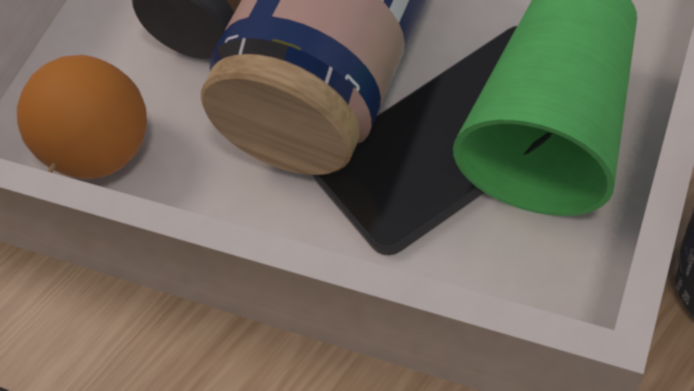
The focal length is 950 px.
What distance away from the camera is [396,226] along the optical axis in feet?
1.560

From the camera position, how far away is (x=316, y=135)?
45.8cm

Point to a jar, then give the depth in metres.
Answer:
(306,77), 0.438 metres

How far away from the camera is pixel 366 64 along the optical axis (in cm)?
45.5

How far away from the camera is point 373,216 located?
480 mm

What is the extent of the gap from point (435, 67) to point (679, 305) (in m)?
0.185

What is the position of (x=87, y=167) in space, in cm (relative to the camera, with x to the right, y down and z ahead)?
(-13.4, -1.5, 49.1)

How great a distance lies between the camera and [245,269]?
0.416 m

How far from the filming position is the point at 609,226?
1.535 feet

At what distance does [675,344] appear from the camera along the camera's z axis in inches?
17.16

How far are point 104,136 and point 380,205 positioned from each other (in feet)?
0.474

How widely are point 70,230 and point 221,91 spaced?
0.324ft

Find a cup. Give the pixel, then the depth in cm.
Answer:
[561, 95], 42.3 cm

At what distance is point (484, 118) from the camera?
428mm

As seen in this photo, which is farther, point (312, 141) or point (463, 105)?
point (463, 105)

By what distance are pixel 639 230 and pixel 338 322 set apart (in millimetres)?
156

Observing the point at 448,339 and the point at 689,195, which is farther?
the point at 689,195

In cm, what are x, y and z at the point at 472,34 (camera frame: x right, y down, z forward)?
(7.2, -9.2, 54.3)

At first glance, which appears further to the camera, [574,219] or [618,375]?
[574,219]
